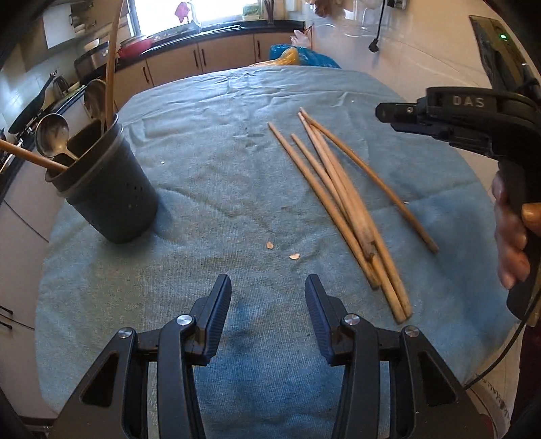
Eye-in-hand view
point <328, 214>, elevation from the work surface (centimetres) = 0.0
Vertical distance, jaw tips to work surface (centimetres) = 2.1
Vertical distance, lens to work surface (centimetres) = 15.0
